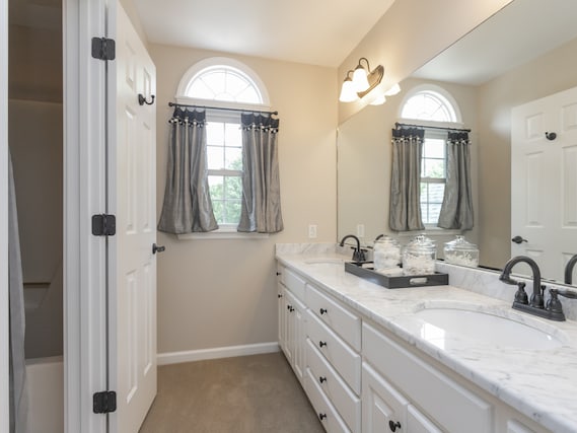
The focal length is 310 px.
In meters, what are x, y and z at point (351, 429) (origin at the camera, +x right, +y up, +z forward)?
(0.26, -0.89, 1.29)

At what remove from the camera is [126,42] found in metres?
1.55

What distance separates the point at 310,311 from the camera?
1.84 metres

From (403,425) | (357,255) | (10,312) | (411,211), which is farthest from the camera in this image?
(357,255)

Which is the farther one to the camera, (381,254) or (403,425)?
(381,254)

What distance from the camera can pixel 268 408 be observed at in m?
1.95

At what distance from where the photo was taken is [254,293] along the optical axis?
9.02ft

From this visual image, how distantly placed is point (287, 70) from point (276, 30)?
0.47 metres

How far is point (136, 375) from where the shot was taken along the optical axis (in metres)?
1.72

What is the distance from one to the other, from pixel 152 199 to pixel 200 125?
2.78ft

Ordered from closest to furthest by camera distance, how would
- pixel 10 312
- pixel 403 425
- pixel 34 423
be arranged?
pixel 403 425 < pixel 10 312 < pixel 34 423

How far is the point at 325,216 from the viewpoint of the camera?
291 centimetres

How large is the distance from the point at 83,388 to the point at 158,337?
1237mm

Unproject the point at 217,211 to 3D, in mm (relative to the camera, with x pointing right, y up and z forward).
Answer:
(-617, 43, 2713)

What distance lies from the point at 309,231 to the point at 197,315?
1.22 meters

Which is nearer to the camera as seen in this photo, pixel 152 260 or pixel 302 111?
pixel 152 260

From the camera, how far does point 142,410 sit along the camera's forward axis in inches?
70.9

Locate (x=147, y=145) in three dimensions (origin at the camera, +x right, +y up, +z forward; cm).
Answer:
(-87, 44, 193)

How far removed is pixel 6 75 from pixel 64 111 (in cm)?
58

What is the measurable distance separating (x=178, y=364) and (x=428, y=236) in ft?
7.13

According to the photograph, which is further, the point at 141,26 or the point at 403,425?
the point at 141,26

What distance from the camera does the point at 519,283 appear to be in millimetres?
1133

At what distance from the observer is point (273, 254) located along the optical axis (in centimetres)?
278
